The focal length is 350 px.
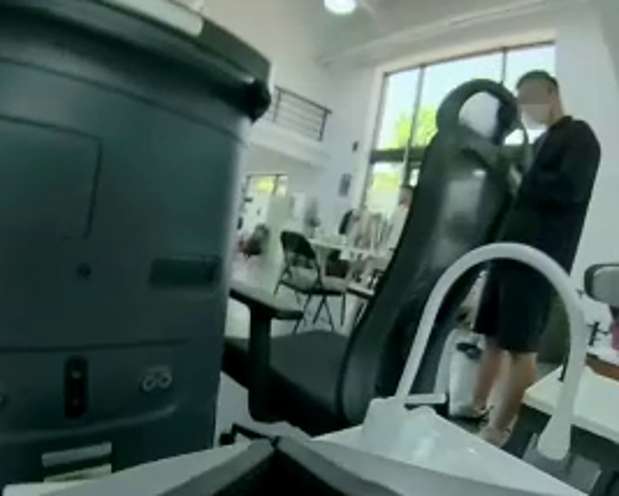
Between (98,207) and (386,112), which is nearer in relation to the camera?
(98,207)

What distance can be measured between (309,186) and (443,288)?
6650 mm

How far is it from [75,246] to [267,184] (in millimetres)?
6421

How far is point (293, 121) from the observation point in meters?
6.43

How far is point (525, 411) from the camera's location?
94.0 centimetres

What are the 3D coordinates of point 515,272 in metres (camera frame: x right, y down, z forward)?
(0.863, 0.093, 1.389)

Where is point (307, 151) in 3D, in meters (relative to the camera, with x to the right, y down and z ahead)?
(-0.024, -1.874, 6.750)

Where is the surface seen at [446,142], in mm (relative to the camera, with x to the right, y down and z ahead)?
(232, -177, 575)

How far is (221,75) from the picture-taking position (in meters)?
0.44

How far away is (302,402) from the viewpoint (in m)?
0.69

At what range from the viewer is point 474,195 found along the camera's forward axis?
2.156 ft

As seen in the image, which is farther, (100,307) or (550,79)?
(550,79)

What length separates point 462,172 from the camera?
1.991 feet

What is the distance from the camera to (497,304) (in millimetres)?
1507

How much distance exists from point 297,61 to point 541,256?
6692 millimetres

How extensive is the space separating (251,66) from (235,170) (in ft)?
0.53

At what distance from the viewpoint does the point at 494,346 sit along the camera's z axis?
5.402 ft

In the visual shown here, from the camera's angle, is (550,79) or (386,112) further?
(386,112)

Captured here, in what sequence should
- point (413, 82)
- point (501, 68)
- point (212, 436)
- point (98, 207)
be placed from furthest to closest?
point (413, 82)
point (501, 68)
point (212, 436)
point (98, 207)

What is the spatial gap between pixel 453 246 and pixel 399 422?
0.37 metres

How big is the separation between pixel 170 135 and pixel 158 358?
311mm

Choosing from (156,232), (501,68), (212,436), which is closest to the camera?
(156,232)

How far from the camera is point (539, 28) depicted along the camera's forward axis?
4.06 meters
